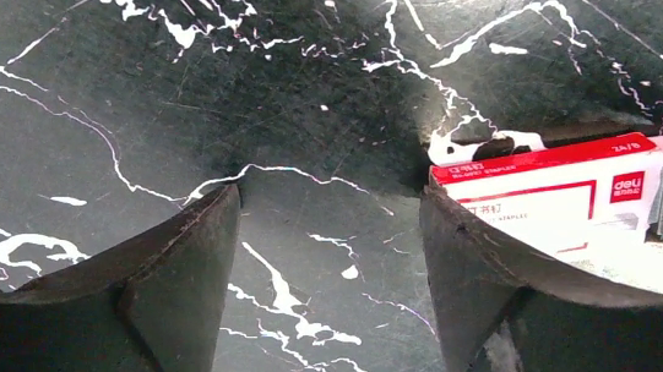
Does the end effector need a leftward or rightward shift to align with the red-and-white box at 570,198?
Right, no doubt.
